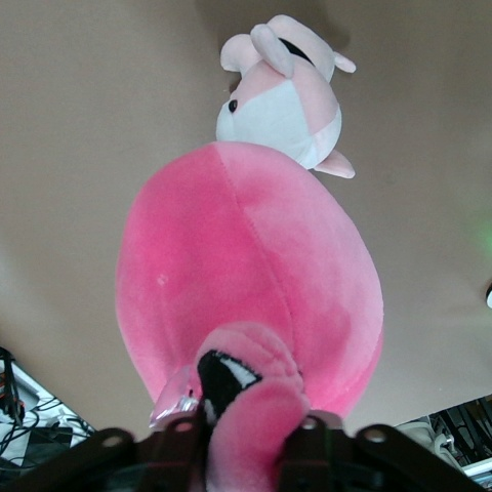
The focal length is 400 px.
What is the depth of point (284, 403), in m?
0.12
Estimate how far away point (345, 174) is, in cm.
38.9
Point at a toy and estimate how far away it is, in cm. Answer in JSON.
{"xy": [248, 281], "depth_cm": 15.2}
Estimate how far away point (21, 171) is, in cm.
46.0
